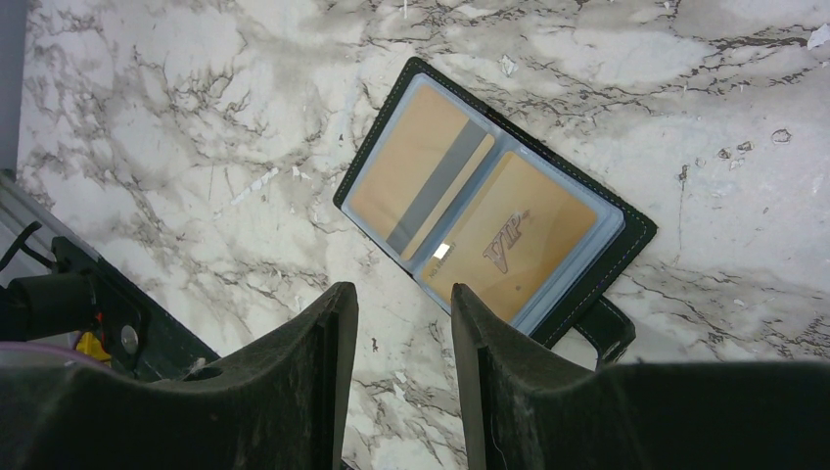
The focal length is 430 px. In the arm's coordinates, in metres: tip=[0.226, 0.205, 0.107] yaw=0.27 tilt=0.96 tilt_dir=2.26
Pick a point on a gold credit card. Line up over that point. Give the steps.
Gold credit card: pixel (523, 224)
Spot straight below the gripper: (488, 269)
Error right in the picture ≈ 0.019 m
Error up in the picture ≈ 0.024 m
Picture right, in the arm's axes = (cos(yaw), sin(yaw)) = (cos(0.27), sin(0.27)) = (0.964, 0.267)
Picture up, in the arm's axes = (-sin(yaw), cos(yaw)) = (-0.267, 0.964)
Move = error right · picture right + error up · picture up = 0.019 · (0.964, 0.267) + 0.024 · (-0.267, 0.964) = (0.012, 0.028) m
Target = tip + move = (0.226, 0.205) + (0.012, 0.028) = (0.238, 0.233) m
Length of the move = √(0.012² + 0.028²) = 0.030 m
Lined up to begin with (within 0.02 m)? 0.030 ≥ 0.02, so no
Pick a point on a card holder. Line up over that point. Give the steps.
Card holder: pixel (441, 142)
Spot straight below the gripper: (488, 269)
Error right in the picture ≈ -0.025 m
Error up in the picture ≈ 0.068 m
Picture right, in the arm's axes = (cos(yaw), sin(yaw)) = (cos(0.27), sin(0.27)) = (0.964, 0.267)
Picture up, in the arm's axes = (-sin(yaw), cos(yaw)) = (-0.267, 0.964)
Move = error right · picture right + error up · picture up = -0.025 · (0.964, 0.267) + 0.068 · (-0.267, 0.964) = (-0.042, 0.059) m
Target = tip + move = (0.226, 0.205) + (-0.042, 0.059) = (0.184, 0.264) m
Length of the move = √((-0.042)² + 0.059²) = 0.072 m
Lined up to begin with (within 0.02 m)? 0.072 ≥ 0.02, so no
